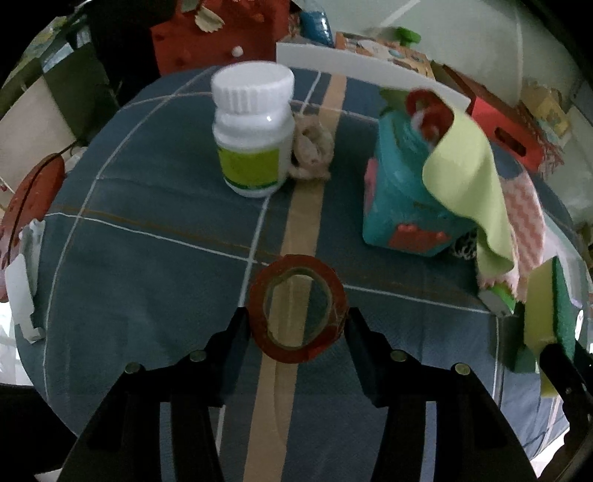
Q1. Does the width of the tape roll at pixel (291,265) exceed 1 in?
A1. yes

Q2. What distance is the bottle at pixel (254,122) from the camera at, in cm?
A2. 11.7 cm

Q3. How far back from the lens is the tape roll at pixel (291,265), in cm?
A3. 12.1 cm

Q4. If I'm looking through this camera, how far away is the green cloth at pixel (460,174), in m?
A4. 0.086 m

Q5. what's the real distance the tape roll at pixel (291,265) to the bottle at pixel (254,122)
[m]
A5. 0.087 m

